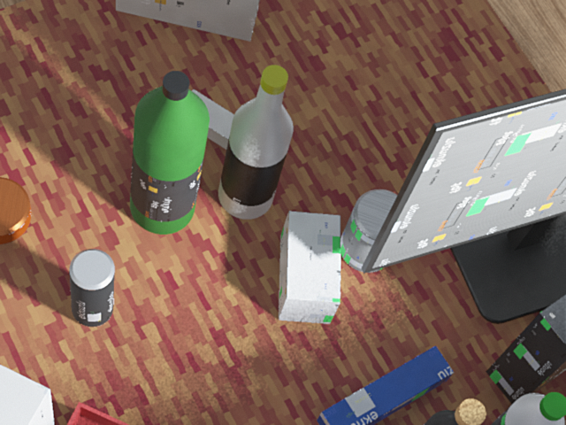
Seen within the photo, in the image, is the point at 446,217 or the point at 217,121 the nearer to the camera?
the point at 446,217

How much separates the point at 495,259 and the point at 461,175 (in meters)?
0.379

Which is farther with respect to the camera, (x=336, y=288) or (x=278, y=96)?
(x=336, y=288)

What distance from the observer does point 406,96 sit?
1.734 metres

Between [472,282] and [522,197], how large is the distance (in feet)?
0.734

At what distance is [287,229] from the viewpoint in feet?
5.025

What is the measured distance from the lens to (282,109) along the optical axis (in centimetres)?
142.3

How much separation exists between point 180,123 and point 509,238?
53.2cm

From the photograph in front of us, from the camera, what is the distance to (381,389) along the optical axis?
148.9cm

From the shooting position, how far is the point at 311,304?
1499 millimetres

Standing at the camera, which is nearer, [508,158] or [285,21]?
[508,158]

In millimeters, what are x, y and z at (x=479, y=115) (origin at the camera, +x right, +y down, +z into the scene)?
(192, -95, 1157)

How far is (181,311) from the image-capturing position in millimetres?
1539

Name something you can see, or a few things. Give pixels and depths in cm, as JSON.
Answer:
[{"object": "can", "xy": [92, 287], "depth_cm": 139.5}]

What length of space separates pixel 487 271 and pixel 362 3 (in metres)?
0.464

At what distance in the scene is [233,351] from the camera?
1.525m

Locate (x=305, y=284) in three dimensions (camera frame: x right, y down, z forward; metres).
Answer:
(0.028, 0.091, 1.496)

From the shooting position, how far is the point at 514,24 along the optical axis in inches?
108.76
